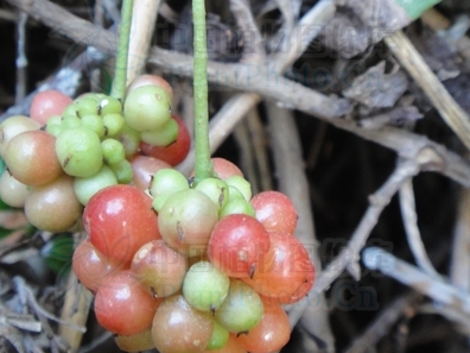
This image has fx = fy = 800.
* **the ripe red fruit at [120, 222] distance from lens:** 0.098 m
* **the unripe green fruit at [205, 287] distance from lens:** 0.096 m
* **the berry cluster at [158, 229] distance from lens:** 0.101 m
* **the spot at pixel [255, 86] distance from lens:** 0.145 m
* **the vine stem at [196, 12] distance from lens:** 0.101 m
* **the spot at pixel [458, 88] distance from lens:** 0.151 m
